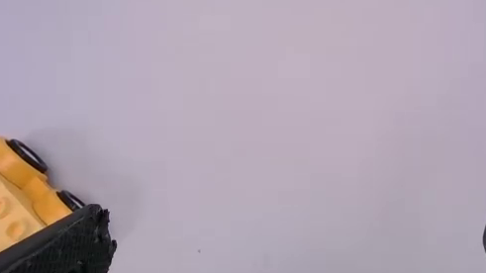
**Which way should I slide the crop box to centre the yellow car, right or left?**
left

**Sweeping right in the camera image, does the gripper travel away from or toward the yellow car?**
away from

